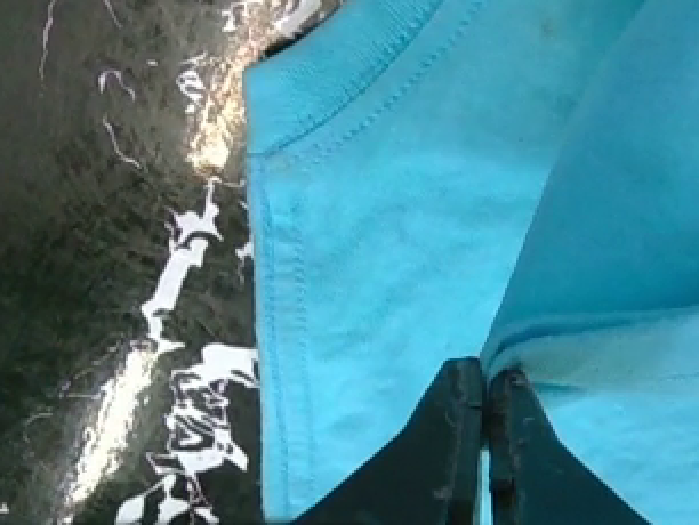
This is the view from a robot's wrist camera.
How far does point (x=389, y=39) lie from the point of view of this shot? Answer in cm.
The camera sees point (x=389, y=39) at a depth of 18.2 centimetres.
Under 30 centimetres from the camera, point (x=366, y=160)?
Yes.
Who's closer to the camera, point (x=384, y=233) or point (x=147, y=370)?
Of point (x=384, y=233) and point (x=147, y=370), the lower depth value goes to point (x=384, y=233).
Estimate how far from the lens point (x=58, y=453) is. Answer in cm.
The range from the camera to point (x=58, y=453) is 26.5 centimetres.
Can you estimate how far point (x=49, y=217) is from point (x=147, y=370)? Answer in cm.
Going straight from point (x=147, y=370) to point (x=49, y=217) covers 4.7 centimetres.
